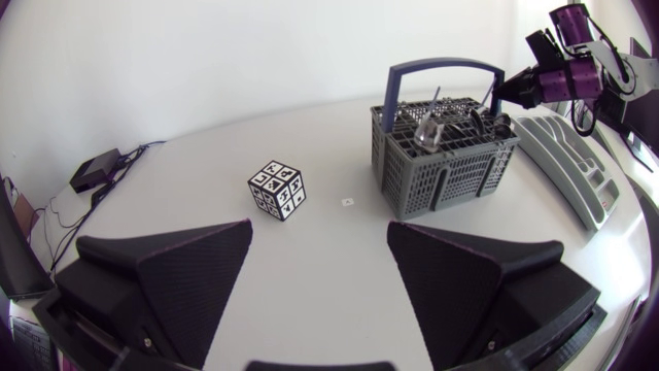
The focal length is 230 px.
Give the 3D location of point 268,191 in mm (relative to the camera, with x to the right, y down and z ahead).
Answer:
(-74, 33, 329)

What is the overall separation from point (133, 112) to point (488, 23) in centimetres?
125.0

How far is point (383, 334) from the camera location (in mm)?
210

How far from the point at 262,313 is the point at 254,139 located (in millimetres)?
412

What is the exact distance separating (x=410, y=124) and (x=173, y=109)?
64.4 cm

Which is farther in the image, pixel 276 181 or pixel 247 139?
pixel 247 139

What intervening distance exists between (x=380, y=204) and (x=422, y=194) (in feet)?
0.26

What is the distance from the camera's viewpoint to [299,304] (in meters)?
0.25

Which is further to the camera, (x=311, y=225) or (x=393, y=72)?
(x=311, y=225)

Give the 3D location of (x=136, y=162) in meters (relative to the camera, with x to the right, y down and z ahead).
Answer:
(-0.576, -0.018, 0.569)

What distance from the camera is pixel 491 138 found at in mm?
278

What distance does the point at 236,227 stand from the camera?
9.6 cm

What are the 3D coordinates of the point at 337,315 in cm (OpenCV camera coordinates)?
(2.1, 17.5, 23.7)

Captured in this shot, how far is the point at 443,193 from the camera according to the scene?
0.31m

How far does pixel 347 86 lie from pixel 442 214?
47.0cm

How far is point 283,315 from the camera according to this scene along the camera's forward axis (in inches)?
9.53

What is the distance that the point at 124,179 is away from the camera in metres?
0.51

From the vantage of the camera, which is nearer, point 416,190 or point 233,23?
point 416,190

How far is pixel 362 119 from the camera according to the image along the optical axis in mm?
576

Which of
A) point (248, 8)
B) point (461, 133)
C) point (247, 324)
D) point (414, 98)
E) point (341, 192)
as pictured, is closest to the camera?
point (247, 324)

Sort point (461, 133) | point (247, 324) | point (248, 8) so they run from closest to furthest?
point (247, 324)
point (461, 133)
point (248, 8)

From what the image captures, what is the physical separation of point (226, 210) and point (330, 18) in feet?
1.73

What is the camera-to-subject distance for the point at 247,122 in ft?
2.09
